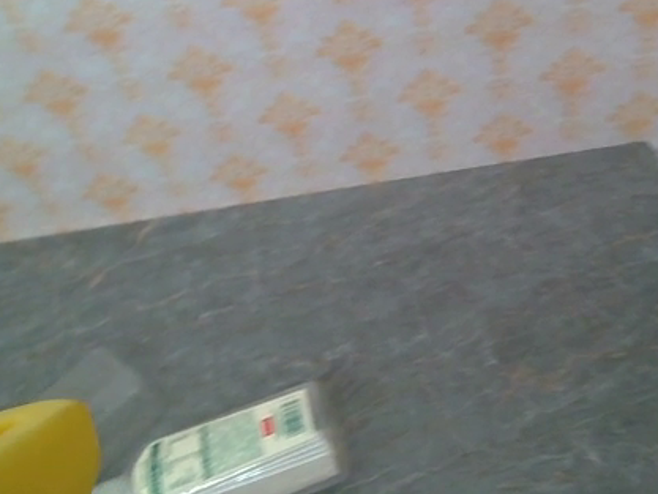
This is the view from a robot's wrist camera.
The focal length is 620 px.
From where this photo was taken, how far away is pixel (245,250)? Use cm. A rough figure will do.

Approx. 64 centimeters

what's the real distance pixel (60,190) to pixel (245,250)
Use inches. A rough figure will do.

Approx. 9 inches

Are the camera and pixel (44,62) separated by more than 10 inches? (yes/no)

Yes

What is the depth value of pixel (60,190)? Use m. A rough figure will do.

Approx. 0.69 meters

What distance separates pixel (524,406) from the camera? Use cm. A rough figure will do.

Approx. 46 centimeters

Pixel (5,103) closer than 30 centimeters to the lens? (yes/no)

No

